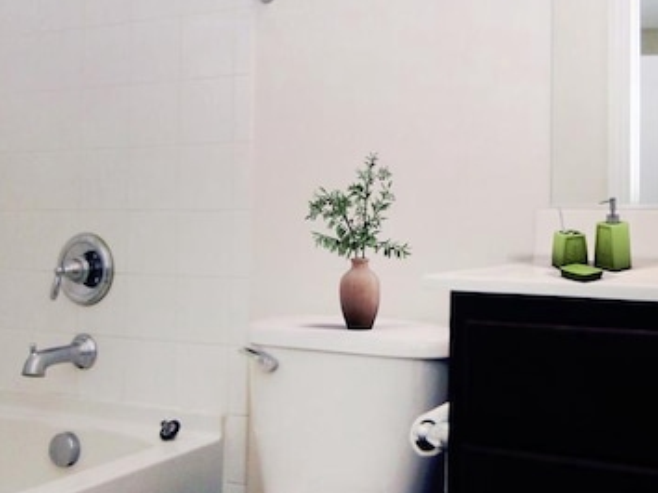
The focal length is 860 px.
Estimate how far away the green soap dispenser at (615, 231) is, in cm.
147.4
